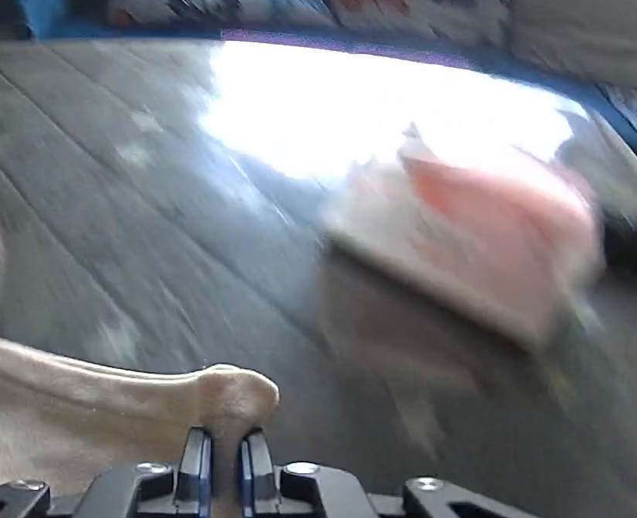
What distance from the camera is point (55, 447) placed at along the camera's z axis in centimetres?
16.0

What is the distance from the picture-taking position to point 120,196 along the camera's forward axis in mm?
307

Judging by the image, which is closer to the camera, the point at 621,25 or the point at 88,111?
the point at 88,111

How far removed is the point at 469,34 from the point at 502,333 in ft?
5.26

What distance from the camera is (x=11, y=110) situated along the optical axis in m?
0.36

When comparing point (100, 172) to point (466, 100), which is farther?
point (466, 100)

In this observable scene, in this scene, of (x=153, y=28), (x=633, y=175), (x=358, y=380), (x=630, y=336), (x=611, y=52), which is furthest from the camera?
(x=611, y=52)

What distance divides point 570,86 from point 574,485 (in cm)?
161.1

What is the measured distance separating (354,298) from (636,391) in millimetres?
162

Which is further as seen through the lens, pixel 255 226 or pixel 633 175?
pixel 633 175

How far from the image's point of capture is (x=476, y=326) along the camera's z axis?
0.28 m

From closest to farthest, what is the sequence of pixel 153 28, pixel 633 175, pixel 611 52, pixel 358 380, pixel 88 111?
pixel 358 380, pixel 88 111, pixel 633 175, pixel 153 28, pixel 611 52

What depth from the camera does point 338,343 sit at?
0.838 feet

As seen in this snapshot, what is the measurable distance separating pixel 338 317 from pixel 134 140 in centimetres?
18.4

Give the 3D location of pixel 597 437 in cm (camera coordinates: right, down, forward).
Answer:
(13.5, 8.0, 23.9)

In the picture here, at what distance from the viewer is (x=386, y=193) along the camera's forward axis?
0.27 metres

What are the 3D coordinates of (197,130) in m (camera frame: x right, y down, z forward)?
(-0.078, -0.086, 0.369)

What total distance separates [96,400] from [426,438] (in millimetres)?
133

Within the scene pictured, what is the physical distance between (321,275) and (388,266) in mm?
34

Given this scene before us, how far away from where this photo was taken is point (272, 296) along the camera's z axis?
0.883 ft

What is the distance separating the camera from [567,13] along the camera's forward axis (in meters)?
1.64

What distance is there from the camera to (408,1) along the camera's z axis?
158.9cm

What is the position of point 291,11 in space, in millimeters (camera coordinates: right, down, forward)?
(-54, -661, 1430)
